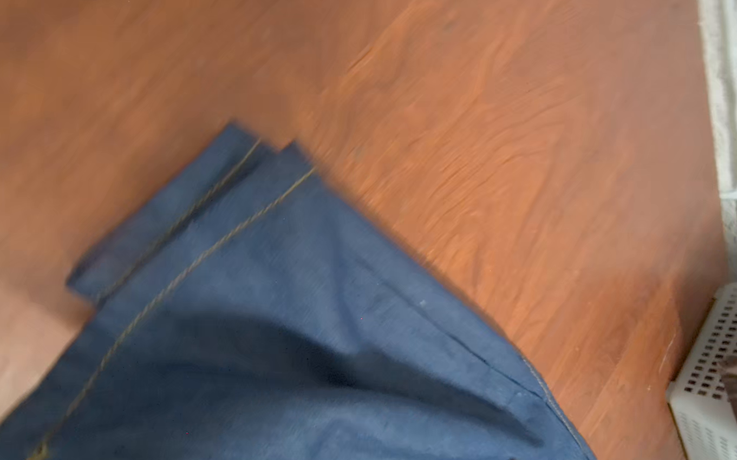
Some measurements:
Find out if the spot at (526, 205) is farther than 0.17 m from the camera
yes
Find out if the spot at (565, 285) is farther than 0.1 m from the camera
yes
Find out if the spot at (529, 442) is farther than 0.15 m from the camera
yes
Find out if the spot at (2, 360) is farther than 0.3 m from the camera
no
